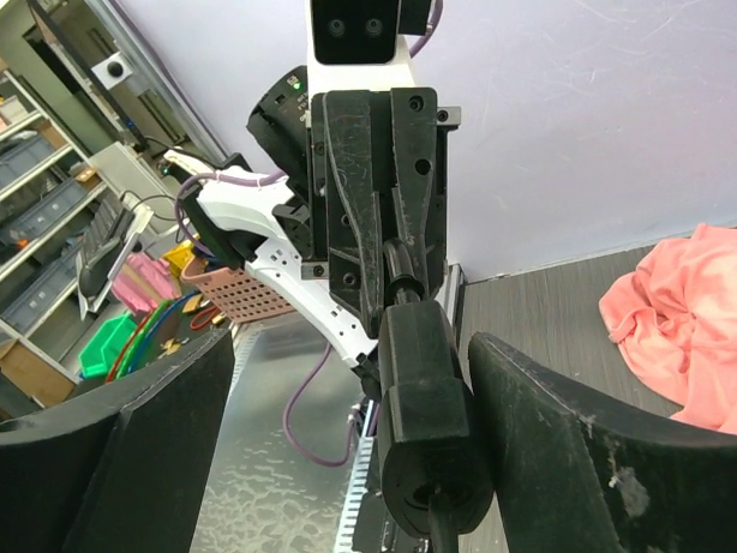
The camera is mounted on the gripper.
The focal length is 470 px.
Tell me the distance from the viewpoint to the surface at [30, 541]. Tell me briefly.
Answer: Around 6.0 cm.
Of the surface at [337, 526] and the surface at [415, 275], which has the smaller depth? Answer in a sentence.
Answer: It looks like the surface at [415, 275] is nearer.
In three-dimensional space, how far apart are the surface at [237, 19] and the surface at [30, 541]? Answer in a sentence.
Answer: They're about 74.7 cm apart.
